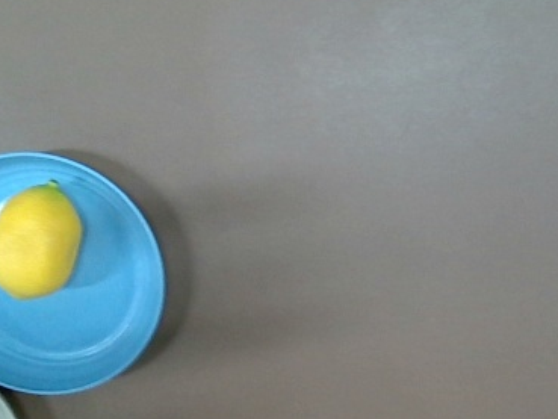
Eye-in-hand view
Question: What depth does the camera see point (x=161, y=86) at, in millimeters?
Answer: 473mm

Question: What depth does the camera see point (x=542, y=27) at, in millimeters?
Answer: 448mm

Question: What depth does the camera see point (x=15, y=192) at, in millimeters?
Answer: 481mm

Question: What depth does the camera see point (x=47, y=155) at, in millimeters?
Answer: 455mm

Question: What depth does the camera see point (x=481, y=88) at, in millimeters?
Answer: 455mm

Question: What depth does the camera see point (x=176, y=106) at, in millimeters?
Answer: 473mm

